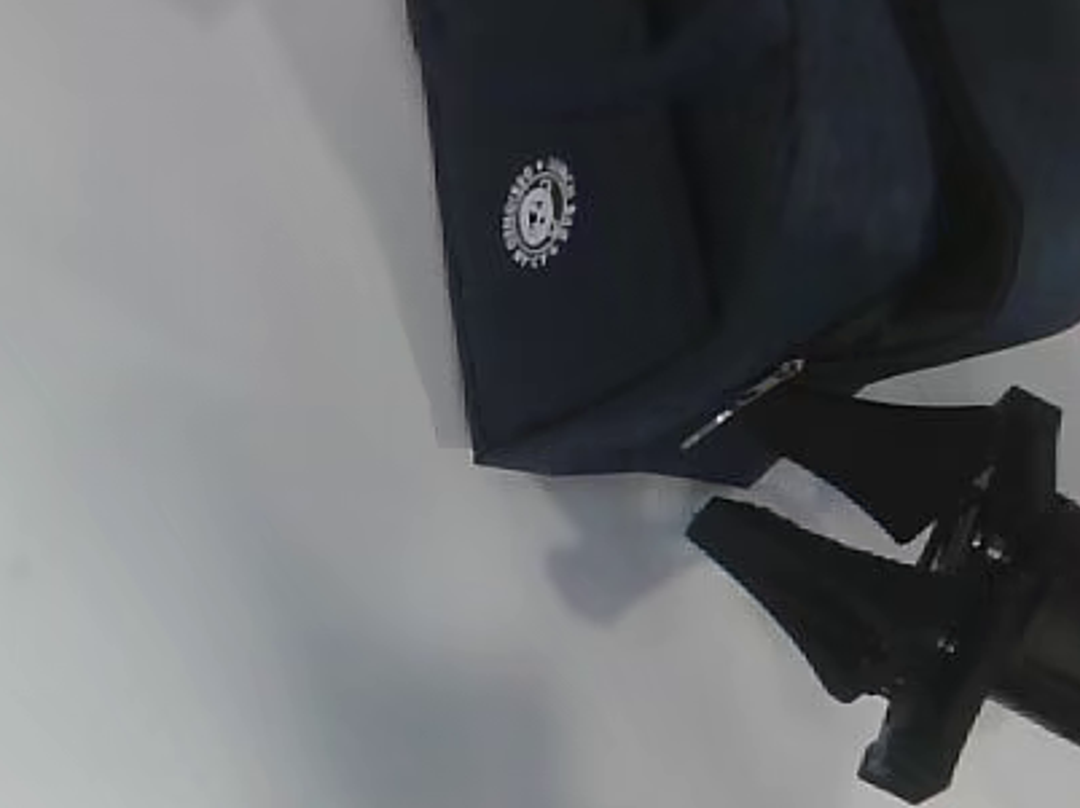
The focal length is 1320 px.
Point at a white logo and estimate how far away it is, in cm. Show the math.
Location: (544, 191)
Endpoints: (538, 162), (538, 267)
Size in the image = 267 - 162 = 105 px
Physical size ≈ 3.0 cm
Depth = focal length × physical size / size in the image = 1320 × 3.0 / 105 = 37.7 cm
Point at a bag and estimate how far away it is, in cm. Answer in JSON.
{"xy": [729, 189], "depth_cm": 31.9}
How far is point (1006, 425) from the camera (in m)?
0.342
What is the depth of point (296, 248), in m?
0.474
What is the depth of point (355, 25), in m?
0.496
